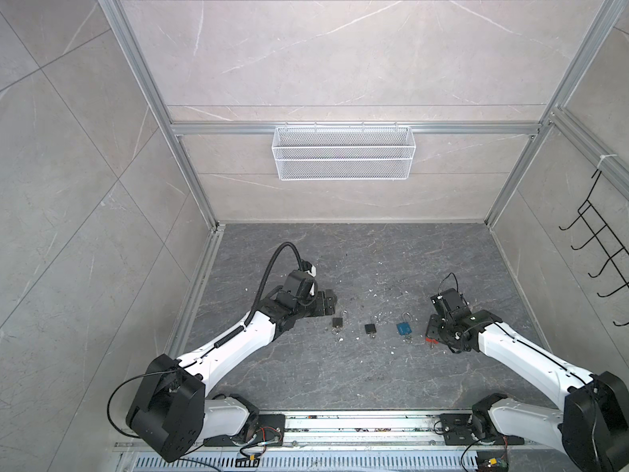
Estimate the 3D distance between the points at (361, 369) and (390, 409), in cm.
12.8
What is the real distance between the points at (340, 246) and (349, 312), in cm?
28.8
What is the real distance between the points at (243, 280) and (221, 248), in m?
0.193
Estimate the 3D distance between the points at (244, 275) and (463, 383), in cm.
79.7
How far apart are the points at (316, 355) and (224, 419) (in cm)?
35.2
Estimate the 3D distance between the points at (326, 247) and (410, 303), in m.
0.383
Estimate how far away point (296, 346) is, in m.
0.899
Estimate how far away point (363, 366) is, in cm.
85.7
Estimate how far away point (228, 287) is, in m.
1.039
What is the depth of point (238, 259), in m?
1.116
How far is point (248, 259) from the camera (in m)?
1.114
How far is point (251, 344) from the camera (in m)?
0.539
